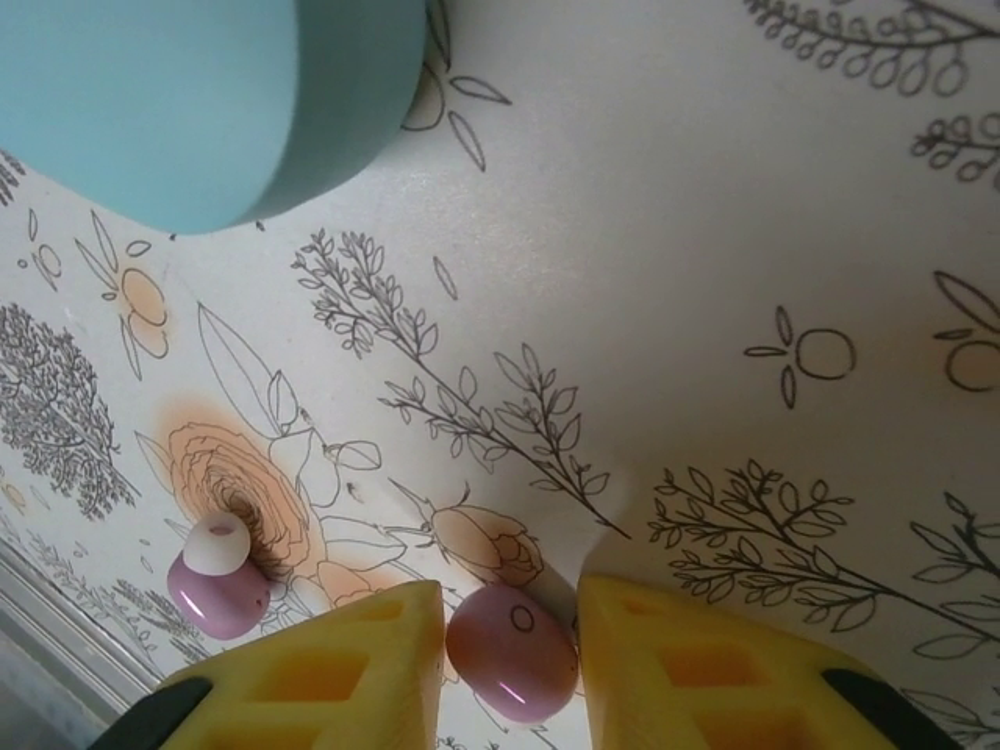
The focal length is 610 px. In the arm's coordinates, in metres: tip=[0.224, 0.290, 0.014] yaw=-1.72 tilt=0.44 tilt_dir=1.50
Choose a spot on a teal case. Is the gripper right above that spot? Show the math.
Teal case: pixel (189, 94)
Spot straight below the gripper: (512, 607)
Gap right in the picture: about -0.019 m
Gap up in the picture: about 0.072 m
Picture right, in the arm's axes = (cos(yaw), sin(yaw)) = (cos(-1.72), sin(-1.72)) = (-0.149, -0.989)
Picture up, in the arm's axes = (-sin(yaw), cos(yaw)) = (0.989, -0.149)
Move = gap right * picture right + gap up * picture up = -0.019 * (-0.149, -0.989) + 0.072 * (0.989, -0.149) = (0.074, 0.008) m
Target = tip + move = (0.224, 0.290) + (0.074, 0.008) = (0.298, 0.298) m
Distance to move = sqrt(0.074^2 + 0.008^2) = 0.074 m
Lined up (within 0.02 m)? 0.074 >= 0.02, so no
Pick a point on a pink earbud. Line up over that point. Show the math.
Pink earbud: pixel (511, 658)
Spot straight below the gripper: (512, 607)
Gap right in the picture: about 0.004 m
Gap up in the picture: about -0.004 m
Picture right, in the arm's axes = (cos(yaw), sin(yaw)) = (cos(-1.72), sin(-1.72)) = (-0.149, -0.989)
Picture up, in the arm's axes = (-sin(yaw), cos(yaw)) = (0.989, -0.149)
Move = gap right * picture right + gap up * picture up = 0.004 * (-0.149, -0.989) + (-0.004) * (0.989, -0.149) = (-0.005, -0.003) m
Target = tip + move = (0.224, 0.290) + (-0.005, -0.003) = (0.219, 0.287) m
Distance to move = sqrt((-0.005)^2 + (-0.003)^2) = 0.006 m
Lined up already (within 0.02 m)? 0.006 < 0.02, so yes
